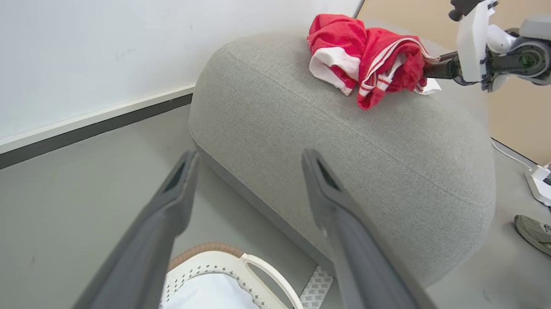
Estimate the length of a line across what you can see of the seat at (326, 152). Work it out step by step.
Physical span ~ 54.5 cm
Edges: (191, 105), (494, 210)
Span in the image = sqrt((494 - 191)**2 + (210 - 105)**2) = 321 px
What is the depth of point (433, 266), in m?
0.35
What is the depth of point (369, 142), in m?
0.37
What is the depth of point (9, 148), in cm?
48.8
